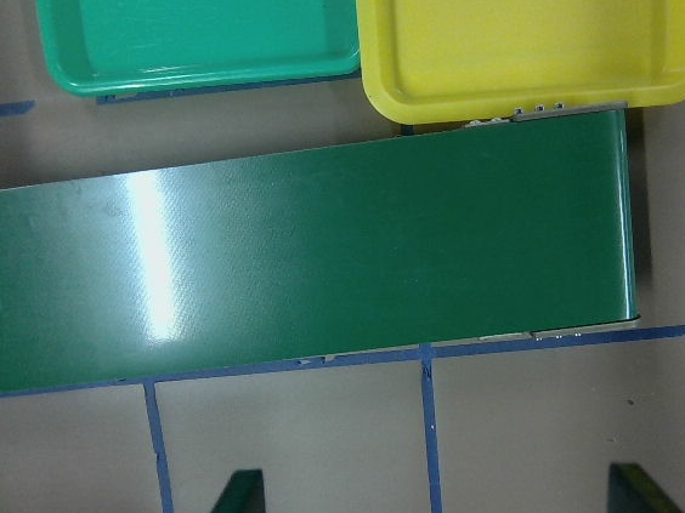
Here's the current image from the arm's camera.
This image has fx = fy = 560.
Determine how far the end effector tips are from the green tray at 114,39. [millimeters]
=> The green tray at 114,39 is 445 millimeters away.
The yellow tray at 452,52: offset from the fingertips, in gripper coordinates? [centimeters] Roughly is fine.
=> The gripper should go 4 centimeters to the right, 20 centimeters up and 31 centimeters forward.
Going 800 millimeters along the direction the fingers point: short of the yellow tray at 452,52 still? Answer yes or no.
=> No
